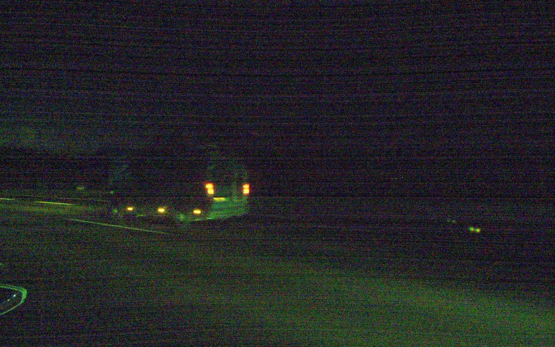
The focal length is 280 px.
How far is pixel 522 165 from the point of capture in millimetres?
14602

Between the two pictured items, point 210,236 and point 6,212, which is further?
point 6,212

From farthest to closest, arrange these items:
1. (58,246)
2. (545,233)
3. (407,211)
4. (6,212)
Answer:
(6,212) → (407,211) → (545,233) → (58,246)

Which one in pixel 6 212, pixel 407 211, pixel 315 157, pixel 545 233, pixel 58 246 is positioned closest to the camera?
pixel 58 246

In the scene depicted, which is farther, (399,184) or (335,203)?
(399,184)

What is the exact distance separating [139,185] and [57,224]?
3023 mm

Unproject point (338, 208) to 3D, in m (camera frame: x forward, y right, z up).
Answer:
(14.64, 3.15, -1.46)

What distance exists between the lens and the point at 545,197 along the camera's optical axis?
1275cm

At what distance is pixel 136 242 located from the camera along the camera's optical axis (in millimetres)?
7159

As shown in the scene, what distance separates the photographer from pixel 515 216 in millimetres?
10857

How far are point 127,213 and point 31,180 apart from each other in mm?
56214

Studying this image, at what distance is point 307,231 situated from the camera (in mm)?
9004

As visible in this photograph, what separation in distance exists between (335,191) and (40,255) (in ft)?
55.2

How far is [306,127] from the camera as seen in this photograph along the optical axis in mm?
22217

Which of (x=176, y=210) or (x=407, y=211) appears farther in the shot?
(x=407, y=211)

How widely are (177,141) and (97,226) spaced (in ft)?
83.8

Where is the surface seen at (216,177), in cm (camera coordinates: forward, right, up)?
(866, -186, 3)

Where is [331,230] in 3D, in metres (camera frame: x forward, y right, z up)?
(9.33, 1.78, -1.62)

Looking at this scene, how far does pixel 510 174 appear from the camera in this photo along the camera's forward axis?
14.7 m

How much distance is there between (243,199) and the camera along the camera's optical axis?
8546 mm

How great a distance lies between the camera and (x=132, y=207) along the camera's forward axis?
11007 mm

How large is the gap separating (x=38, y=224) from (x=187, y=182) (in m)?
5.74

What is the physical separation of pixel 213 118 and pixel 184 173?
19927 millimetres
